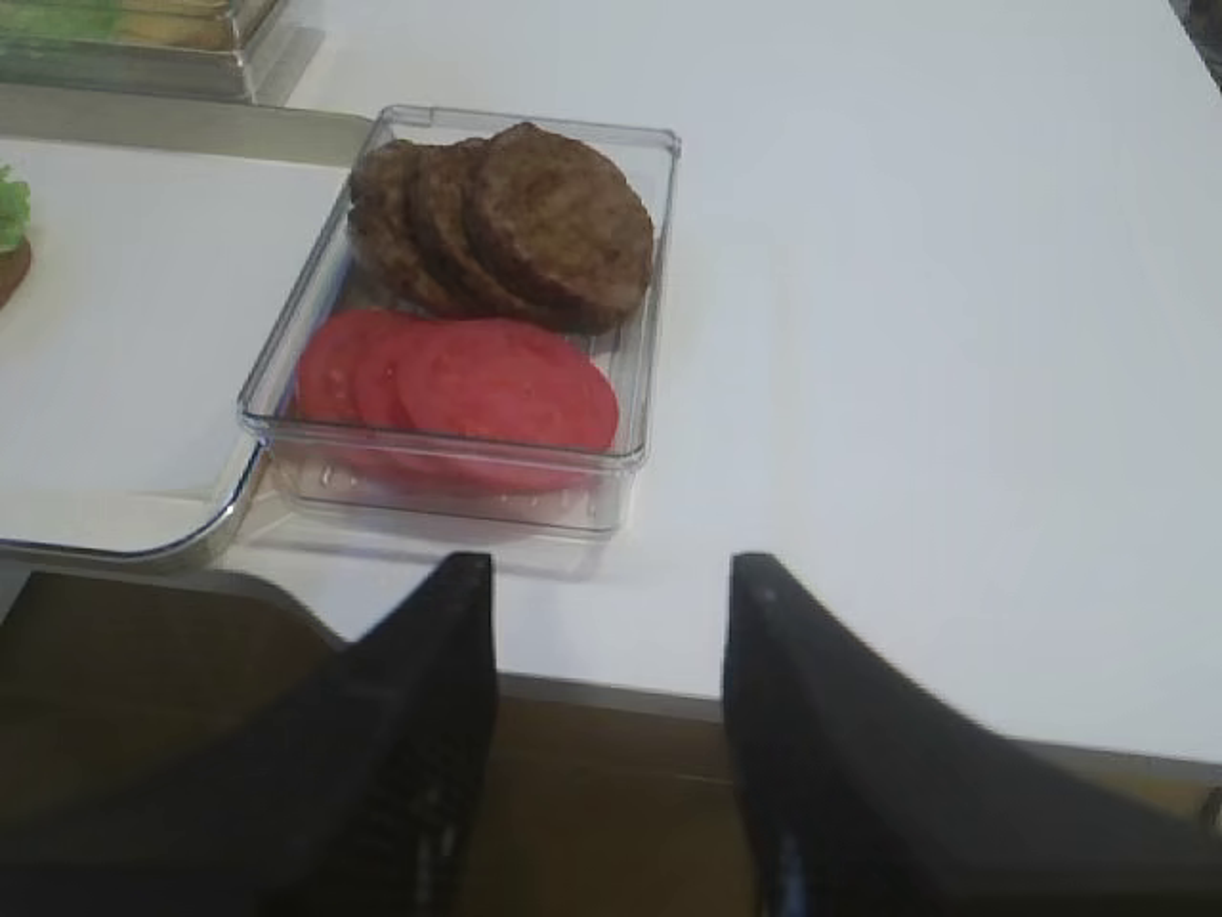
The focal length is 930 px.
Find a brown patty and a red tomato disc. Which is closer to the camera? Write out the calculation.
Brown patty: pixel (558, 220), depth ≈ 37.0 cm
Red tomato disc: pixel (503, 381), depth ≈ 33.4 cm
Depths: 33.4 < 37.0
Answer: red tomato disc
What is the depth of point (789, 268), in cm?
42.5
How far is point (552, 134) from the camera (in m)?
0.390
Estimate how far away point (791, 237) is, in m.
0.439
